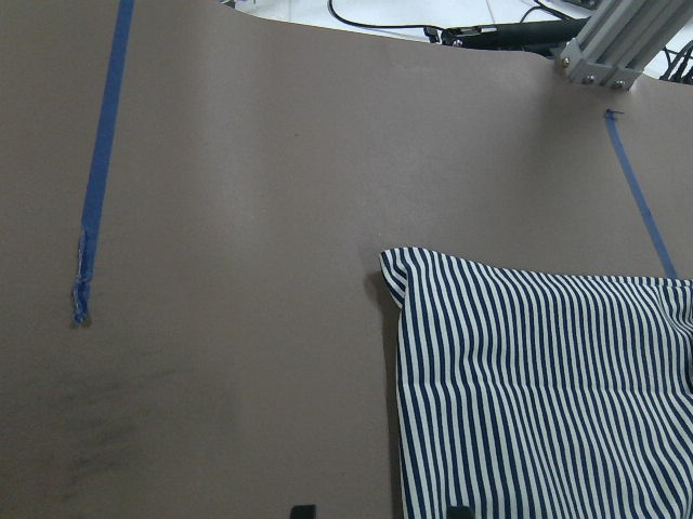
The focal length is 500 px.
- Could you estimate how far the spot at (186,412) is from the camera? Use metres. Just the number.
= 0.253
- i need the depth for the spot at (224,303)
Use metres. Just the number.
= 0.284
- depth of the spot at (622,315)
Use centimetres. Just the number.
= 33.6
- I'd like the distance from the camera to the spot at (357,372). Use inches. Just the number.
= 11.2
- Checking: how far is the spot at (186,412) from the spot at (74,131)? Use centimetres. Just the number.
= 18.9
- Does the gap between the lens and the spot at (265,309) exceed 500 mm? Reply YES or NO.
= NO
